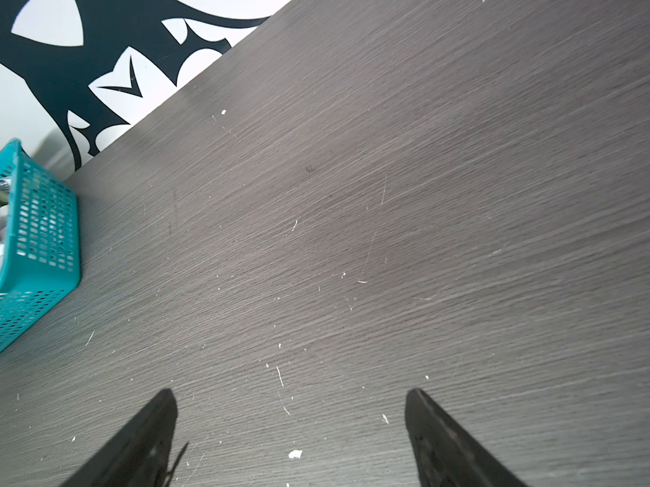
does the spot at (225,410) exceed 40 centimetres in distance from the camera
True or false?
false
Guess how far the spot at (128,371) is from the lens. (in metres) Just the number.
0.309
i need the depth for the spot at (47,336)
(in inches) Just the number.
15.4
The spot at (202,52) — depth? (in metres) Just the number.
0.422
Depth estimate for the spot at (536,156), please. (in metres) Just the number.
0.222
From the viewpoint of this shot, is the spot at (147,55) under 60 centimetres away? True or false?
true
